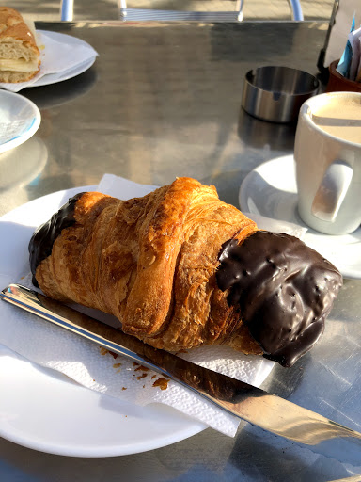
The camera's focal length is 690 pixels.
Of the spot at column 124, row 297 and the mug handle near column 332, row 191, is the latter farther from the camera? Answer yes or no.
Yes

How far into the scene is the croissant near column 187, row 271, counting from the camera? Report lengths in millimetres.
Roughly 388 millimetres from the viewpoint.

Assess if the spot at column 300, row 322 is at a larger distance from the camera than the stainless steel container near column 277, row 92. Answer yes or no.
No

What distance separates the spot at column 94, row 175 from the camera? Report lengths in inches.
Maybe 23.3 inches.

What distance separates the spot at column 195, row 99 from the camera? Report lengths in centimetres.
About 73.5 centimetres.

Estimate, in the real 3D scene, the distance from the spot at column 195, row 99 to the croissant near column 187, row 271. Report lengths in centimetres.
Best guess: 38.5 centimetres.

